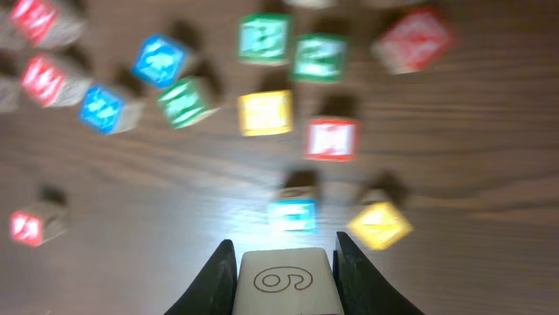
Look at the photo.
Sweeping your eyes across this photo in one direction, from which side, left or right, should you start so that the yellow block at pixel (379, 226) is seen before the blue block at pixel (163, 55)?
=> right
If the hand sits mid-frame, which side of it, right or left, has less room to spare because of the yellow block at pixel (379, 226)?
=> right
